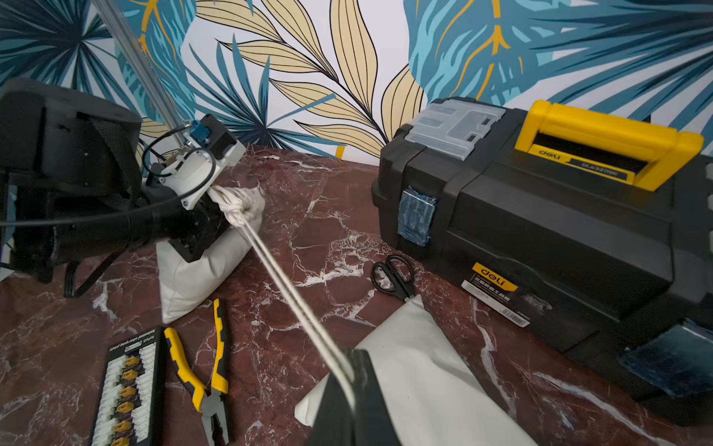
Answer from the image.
does the camera sit more than 10 centimetres from pixel (620, 124)
(yes/no) -> Yes
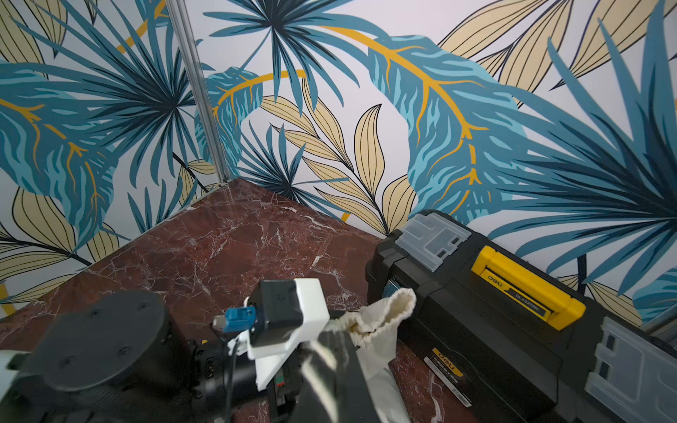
does the camera sit more than 20 centimetres from pixel (344, 37)
(yes/no) -> Yes
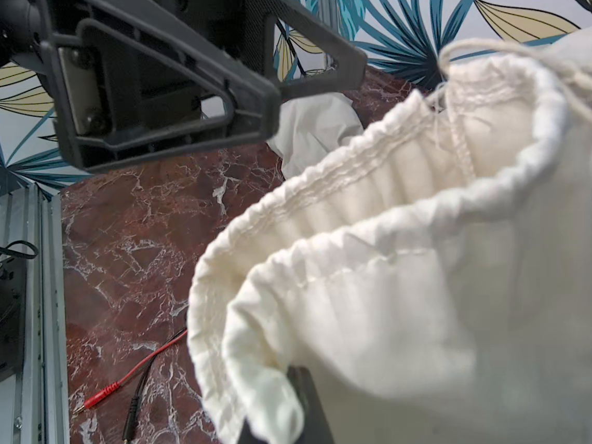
does the camera sit more than 9 centimetres from pixel (264, 43)
(yes/no) -> Yes
